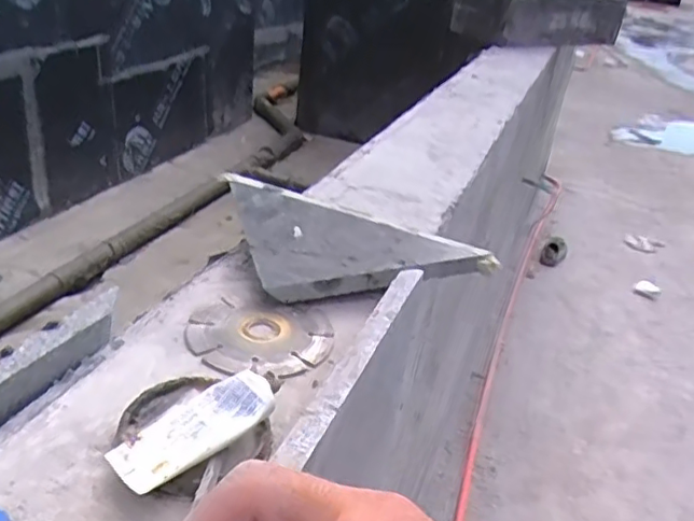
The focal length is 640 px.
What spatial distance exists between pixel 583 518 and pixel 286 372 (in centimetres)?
160.7

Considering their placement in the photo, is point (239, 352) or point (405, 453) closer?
point (239, 352)

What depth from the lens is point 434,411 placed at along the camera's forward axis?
6.521 ft

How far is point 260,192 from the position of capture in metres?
0.613

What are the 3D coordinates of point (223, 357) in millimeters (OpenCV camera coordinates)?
(-87, 69, 454)

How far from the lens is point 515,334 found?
7.934 feet

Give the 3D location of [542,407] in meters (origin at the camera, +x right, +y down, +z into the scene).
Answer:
(0.622, 0.468, 2.049)

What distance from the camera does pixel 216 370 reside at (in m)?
0.443

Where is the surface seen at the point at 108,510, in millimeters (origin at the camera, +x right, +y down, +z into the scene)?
(-125, 132, 338)

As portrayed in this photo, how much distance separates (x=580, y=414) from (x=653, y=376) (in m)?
0.423

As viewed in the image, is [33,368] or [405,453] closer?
[33,368]

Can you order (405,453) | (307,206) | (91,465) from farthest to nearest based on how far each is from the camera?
(405,453) → (307,206) → (91,465)

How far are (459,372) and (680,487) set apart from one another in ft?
2.339

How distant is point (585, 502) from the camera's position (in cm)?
179.7

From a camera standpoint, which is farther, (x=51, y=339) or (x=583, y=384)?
(x=583, y=384)

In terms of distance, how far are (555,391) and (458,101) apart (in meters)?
1.321

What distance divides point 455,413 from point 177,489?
5.880 feet

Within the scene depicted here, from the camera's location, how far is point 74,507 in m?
0.338

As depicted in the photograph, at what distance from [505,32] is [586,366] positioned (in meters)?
1.198

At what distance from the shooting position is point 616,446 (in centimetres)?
197.7

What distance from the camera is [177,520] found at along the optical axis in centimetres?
33.8

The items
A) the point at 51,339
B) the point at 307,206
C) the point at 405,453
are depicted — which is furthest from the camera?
the point at 405,453

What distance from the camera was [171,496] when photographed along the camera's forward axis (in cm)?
34.7
